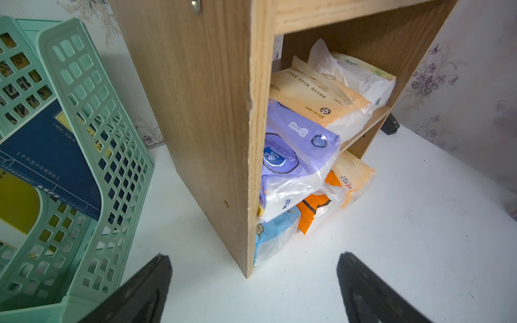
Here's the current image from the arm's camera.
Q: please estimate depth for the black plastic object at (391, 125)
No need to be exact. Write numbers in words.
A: fifty-four centimetres
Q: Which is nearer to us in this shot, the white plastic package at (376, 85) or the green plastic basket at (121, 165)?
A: the white plastic package
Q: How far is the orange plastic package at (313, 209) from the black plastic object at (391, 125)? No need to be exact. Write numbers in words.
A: forty-four centimetres
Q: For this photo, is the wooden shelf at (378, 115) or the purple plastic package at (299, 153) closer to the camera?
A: the purple plastic package
